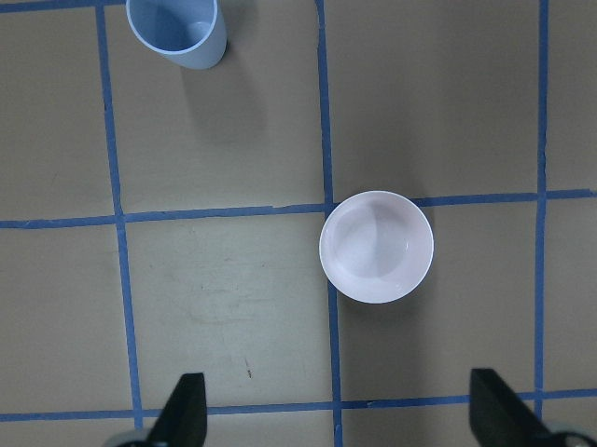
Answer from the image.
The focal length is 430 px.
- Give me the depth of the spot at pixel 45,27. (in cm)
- 48 centimeters
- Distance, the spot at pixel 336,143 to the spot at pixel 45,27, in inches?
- 14 inches
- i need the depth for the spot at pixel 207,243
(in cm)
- 50 centimeters
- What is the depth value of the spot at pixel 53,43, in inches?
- 19 inches
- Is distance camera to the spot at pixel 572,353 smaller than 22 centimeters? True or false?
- False
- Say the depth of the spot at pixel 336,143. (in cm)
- 49 centimeters
